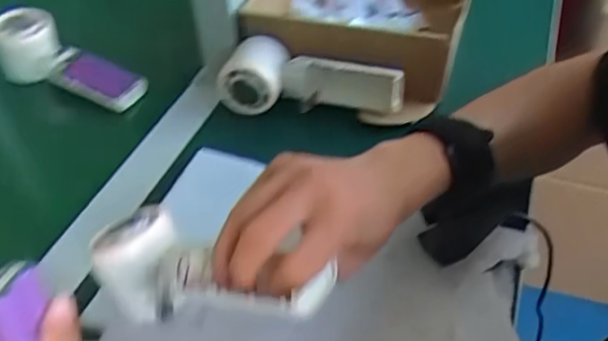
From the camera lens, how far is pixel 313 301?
285mm

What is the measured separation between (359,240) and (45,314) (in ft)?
0.538

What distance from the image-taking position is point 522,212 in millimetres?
448

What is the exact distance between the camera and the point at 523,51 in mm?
652

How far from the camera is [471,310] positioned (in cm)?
38.3

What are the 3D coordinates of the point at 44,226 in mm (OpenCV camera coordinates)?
(-539, 117, 1184)

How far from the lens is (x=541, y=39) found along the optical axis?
660 millimetres

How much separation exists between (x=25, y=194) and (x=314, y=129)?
772 millimetres

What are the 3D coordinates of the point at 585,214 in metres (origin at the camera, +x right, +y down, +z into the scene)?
(0.268, 0.042, 0.547)

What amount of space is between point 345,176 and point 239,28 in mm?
285

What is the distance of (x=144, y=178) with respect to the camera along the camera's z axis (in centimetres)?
50.1

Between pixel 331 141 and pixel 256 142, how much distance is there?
0.238 feet

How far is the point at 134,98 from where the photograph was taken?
1.867 feet

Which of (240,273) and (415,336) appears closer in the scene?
(240,273)

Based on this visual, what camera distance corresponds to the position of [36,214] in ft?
3.785

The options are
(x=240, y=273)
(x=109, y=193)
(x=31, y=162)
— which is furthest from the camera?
(x=31, y=162)

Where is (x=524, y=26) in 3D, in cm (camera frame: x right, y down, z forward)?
(24.7, -16.1, 64.0)

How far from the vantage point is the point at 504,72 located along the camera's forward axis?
0.646 m

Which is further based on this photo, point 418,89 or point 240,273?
point 418,89

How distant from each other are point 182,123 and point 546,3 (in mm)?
432

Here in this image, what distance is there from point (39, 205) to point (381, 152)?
0.963 meters

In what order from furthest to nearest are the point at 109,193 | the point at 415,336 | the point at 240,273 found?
the point at 109,193 > the point at 415,336 > the point at 240,273

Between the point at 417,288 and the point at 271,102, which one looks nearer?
the point at 417,288
